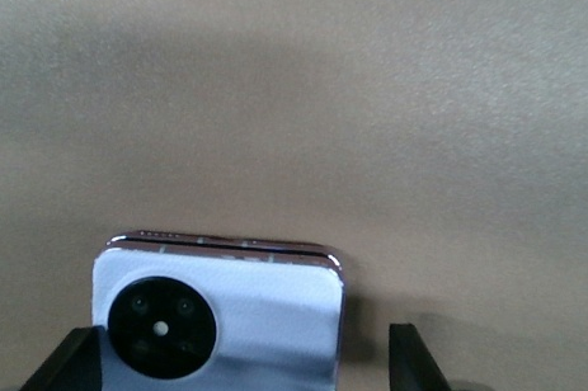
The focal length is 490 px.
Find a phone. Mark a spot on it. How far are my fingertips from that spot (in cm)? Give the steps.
Where the fingertips would meet: pixel (245, 334), depth ≈ 16.4 cm
Phone: pixel (221, 325), depth ≈ 14.6 cm
Ahead = object depth - fingertip depth = 14.6 - 16.4 = -1.8 cm
Right of the fingertips ≈ -0.6 cm
Down from the fingertips ≈ -0.9 cm
Straight-line distance = sqrt(ahead^2 + right^2 + down^2) = sqrt((-1.8)^2 + (-0.6)^2 + (-0.9)^2) = 2.1 cm
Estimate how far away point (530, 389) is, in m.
0.159
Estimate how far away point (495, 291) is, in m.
0.155
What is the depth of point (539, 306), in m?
0.155
